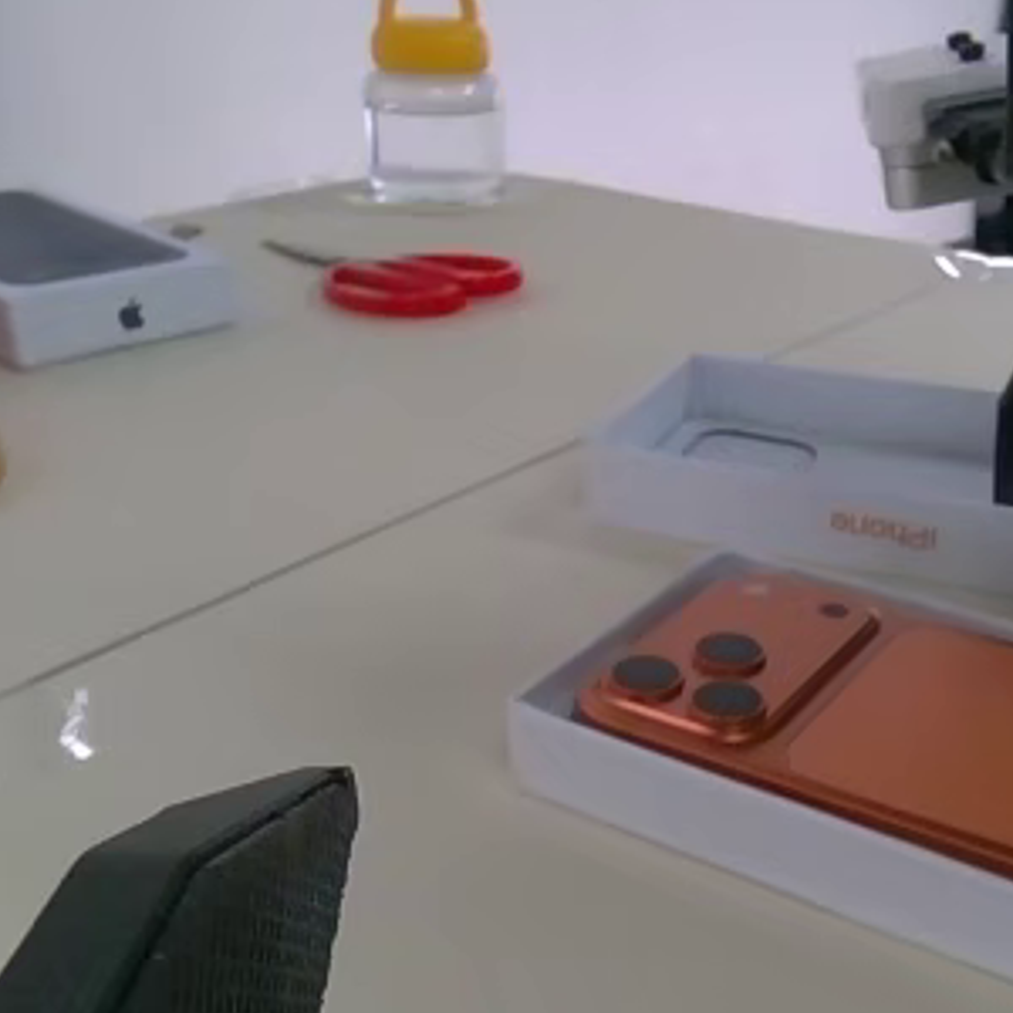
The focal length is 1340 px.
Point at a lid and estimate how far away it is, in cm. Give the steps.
Pixel: (417, 45)
Endpoints: (379, 15), (477, 15)
Size in the image = 477 - 379 = 98 px
Physical size ≈ 5.4 cm
Depth = focal length · physical size / size in the image = 1340 · 5.4 / 98 = 73.8 cm
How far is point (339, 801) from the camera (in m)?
0.099
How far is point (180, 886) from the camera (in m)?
0.073
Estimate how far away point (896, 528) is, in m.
0.350
